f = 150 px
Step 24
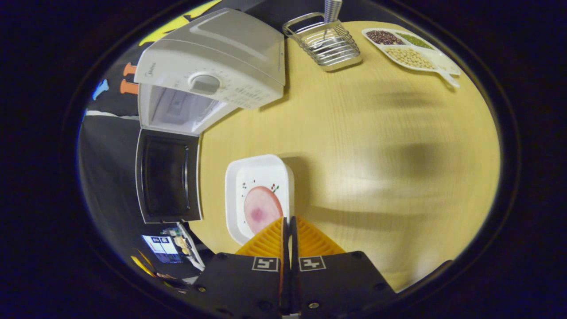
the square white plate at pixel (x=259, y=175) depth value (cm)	19
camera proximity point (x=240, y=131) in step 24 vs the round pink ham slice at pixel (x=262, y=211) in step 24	round pink ham slice at pixel (x=262, y=211) in step 24
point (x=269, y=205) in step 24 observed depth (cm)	17
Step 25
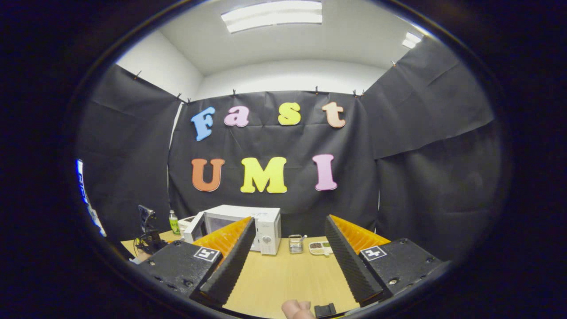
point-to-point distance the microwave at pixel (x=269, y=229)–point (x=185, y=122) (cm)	134
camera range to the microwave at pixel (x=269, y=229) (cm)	59
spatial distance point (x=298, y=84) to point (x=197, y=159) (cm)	135
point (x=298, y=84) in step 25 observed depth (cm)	137
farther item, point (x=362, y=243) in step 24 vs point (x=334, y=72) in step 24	point (x=334, y=72) in step 24
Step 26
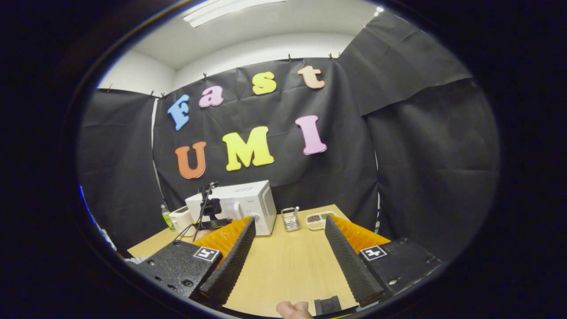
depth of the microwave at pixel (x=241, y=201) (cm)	56
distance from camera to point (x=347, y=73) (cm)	95
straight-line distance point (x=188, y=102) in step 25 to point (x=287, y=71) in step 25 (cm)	124
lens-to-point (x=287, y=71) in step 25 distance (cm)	144
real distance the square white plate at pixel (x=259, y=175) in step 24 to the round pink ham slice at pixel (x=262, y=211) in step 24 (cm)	6
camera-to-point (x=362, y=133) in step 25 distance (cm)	111
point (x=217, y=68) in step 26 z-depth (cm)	98
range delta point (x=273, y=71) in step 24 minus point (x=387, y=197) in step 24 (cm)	5
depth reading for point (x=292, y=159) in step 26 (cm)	96
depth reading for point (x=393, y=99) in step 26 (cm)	58
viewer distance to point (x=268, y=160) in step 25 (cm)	110
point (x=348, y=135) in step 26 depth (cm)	97
